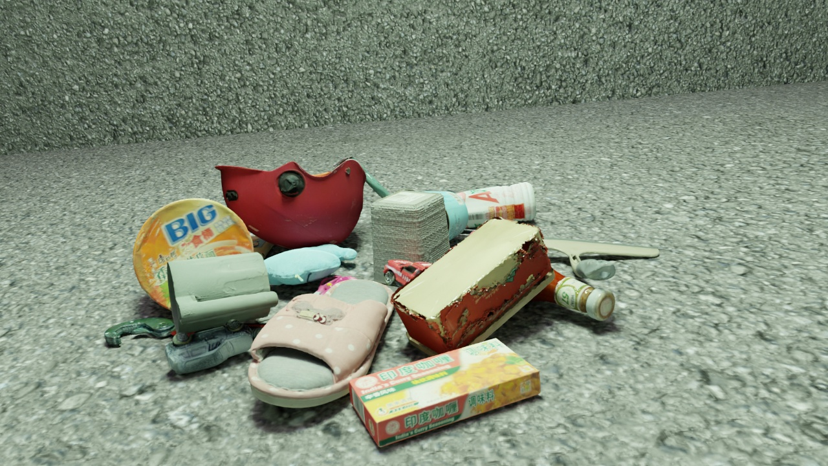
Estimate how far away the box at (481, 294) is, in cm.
63.5
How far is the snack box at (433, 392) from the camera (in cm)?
53.3
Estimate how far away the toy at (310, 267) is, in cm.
85.3
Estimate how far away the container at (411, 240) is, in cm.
82.5
